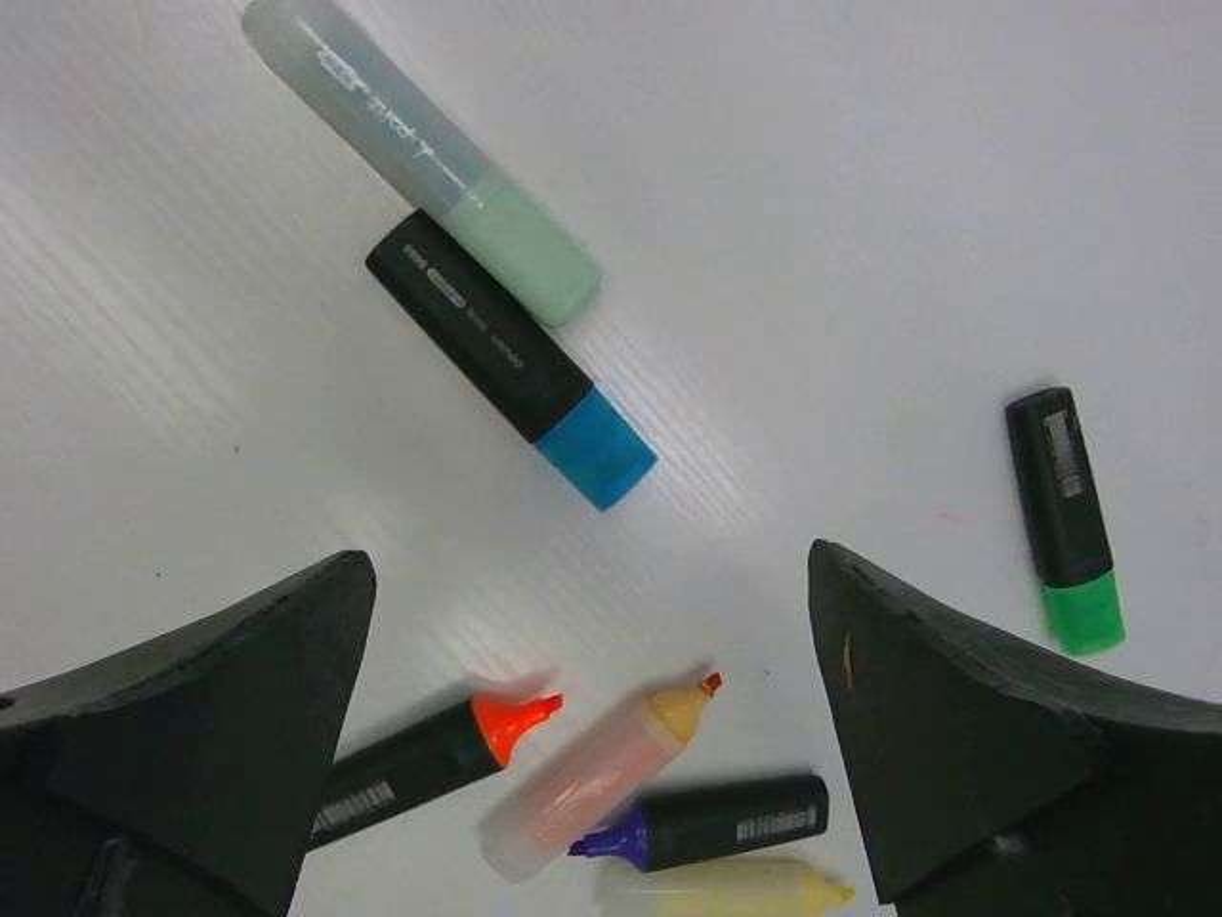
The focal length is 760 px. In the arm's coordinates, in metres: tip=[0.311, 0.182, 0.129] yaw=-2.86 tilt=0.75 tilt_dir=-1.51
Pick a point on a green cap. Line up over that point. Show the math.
Green cap: at (1083, 612)
Where the gripper would land: (536, 477)
Error right in the picture ~ 0.205 m
Error up in the picture ~ -0.058 m
Picture right, in the arm's axes = (cos(yaw), sin(yaw)) = (cos(-2.86), sin(-2.86)) = (-0.961, -0.278)
Picture up, in the arm's axes = (-sin(yaw), cos(yaw)) = (0.278, -0.961)
Move = error right * picture right + error up * picture up = 0.205 * (-0.961, -0.278) + (-0.058) * (0.278, -0.961) = (-0.213, -0.001) m
Target = tip + move = (0.311, 0.182) + (-0.213, -0.001) = (0.098, 0.181) m
Length of the move = sqrt((-0.213)**2 + (-0.001)**2) = 0.213 m
Lined up before moving (within 0.02 m)? 0.213 >= 0.02, so no
